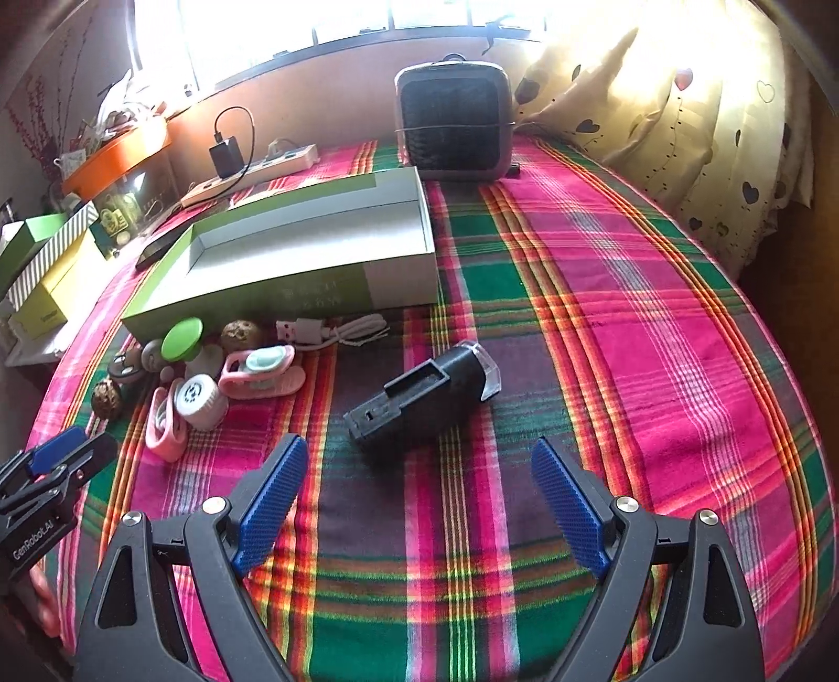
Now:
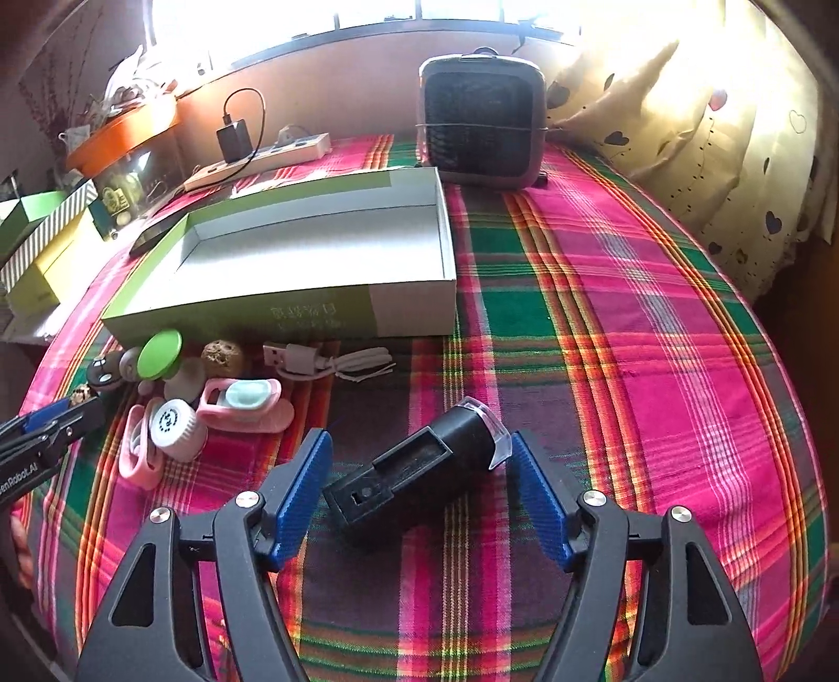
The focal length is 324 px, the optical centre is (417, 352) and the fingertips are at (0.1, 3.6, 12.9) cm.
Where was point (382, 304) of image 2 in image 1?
[376, 278]
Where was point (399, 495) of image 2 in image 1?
[406, 411]
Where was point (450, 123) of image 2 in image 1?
[426, 126]
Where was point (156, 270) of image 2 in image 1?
[168, 273]
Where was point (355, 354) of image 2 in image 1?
[356, 322]
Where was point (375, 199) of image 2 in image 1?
[362, 199]
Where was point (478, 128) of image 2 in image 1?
[451, 128]
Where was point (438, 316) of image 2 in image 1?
[424, 285]
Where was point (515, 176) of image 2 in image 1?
[488, 168]
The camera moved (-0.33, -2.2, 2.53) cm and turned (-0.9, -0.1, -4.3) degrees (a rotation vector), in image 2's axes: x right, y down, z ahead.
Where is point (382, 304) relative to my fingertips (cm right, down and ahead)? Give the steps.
Match in image 1: (376, 278)
Lens distortion: small
Without the rotation = (376, 278) rotated by (0.9, 0.1, 4.3) degrees = (382, 270)
Shift in y = 270 - 304 = -34 px
Pixels from centre = 270 - 352 = -82 px
Depth = (focal length × move down - pixels from centre × move ahead) / shift = (324 × (-2.2) - (-82) × 2.53) / (-34) = (-712.8 - (-207.46)) / (-34) = -505.34 / (-34) = 14.9 cm
Right of the camera = (x - centre x) × depth / focal length = (382 - 417) × 14.9 / 324 = -1.6 cm
Down from the camera = (y - centre y) × depth / focal length = (304 - 352) × 14.9 / 324 = -2.2 cm
From the fingertips = (right, down, depth) - fingertips = (-1.6, -2.2, 14.9) - (0.1, 3.6, 12.9) = (-1.7, -5.8, 2.0) cm
If I closed now, would that point be between the fingertips? no
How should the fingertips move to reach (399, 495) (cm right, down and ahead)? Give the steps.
Match in image 1: (406, 411)
Lens distortion: too large to triangulate
Depth by eye ≈ 9.4 cm
Right of the camera ≈ -0.5 cm
Down from the camera ≈ 4.5 cm
From the fingertips = (right, down, depth) - fingertips = (-0.5, 4.5, 9.4) - (0.1, 3.6, 12.9) = (-0.6, 0.9, -3.5) cm
If I closed now, would that point be between the fingertips? maybe
